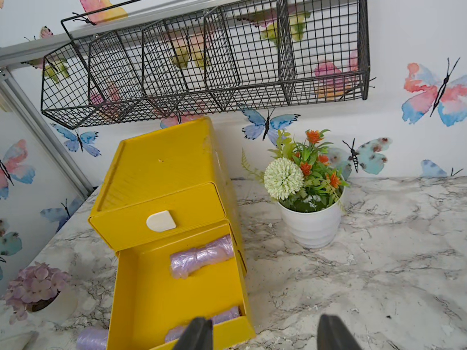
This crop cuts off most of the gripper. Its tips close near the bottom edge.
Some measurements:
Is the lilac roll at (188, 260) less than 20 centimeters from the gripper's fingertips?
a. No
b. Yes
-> a
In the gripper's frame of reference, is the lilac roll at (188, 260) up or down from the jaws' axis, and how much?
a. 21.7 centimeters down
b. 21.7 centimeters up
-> a
